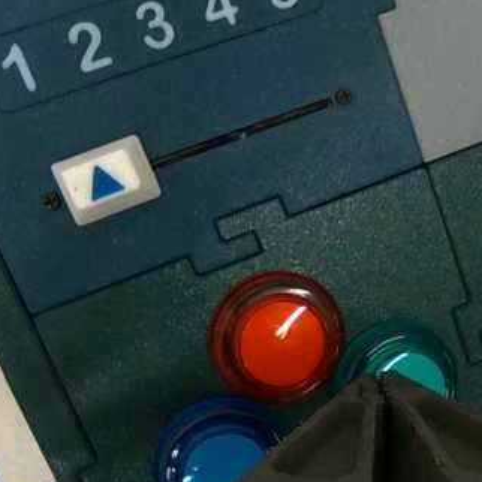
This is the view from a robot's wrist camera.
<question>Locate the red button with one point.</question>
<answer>(277, 340)</answer>
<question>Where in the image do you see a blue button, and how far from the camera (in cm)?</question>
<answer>(210, 458), 14.9 cm</answer>
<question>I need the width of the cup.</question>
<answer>not in view</answer>
